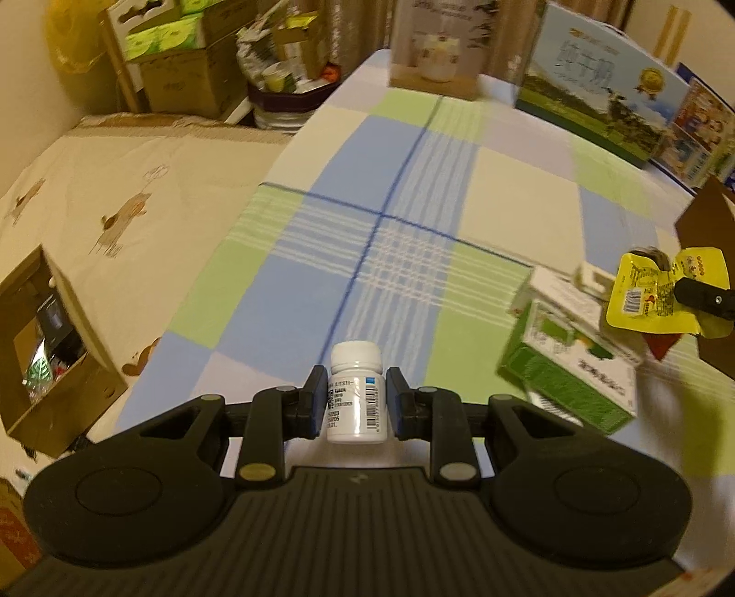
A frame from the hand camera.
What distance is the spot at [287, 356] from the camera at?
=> It's 0.235 m away.
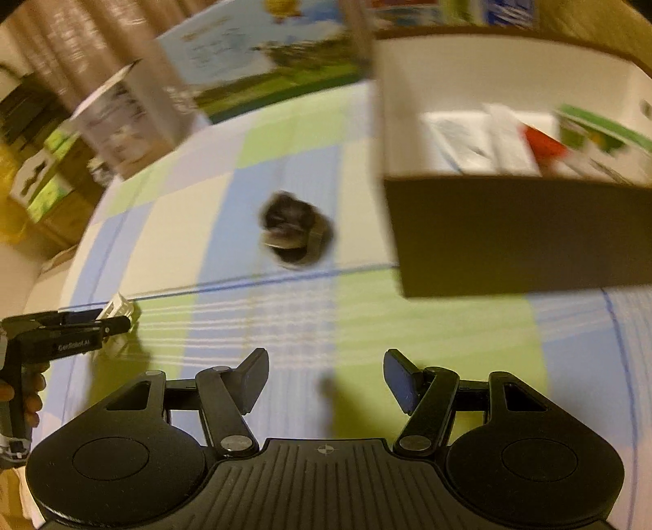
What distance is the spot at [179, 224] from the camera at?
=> It's 0.353 m away.
